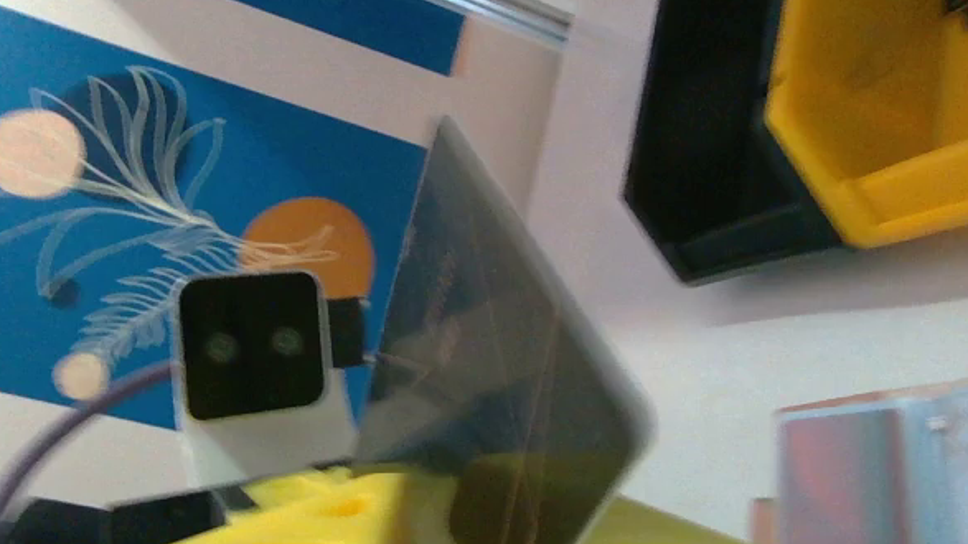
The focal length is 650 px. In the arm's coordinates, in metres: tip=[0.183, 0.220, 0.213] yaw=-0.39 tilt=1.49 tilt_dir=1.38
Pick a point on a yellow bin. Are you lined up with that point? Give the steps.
Yellow bin: pixel (879, 98)
Going straight down, the gripper lands: right of the image
Gap right in the image ≈ 0.039 m (measured in the arm's xy plane; from this camera angle, the point appears left of the landing spot)
Gap up in the image ≈ 0.204 m
Image right, in the arm's axes = (cos(yaw), sin(yaw)) = (cos(-0.39), sin(-0.39)) = (0.925, -0.380)
Image up, in the arm's axes = (-sin(yaw), cos(yaw)) = (0.380, 0.925)
Move = gap right · image right + gap up · image up = 0.039 · (0.925, -0.380) + 0.204 · (0.380, 0.925) = (0.114, 0.174) m
New position = tip + move = (0.183, 0.220) + (0.114, 0.174) = (0.297, 0.394) m
Length of the move = √(0.114² + 0.174²) = 0.208 m
Lined up (within 0.02 m)? 0.208 ≥ 0.02, so no
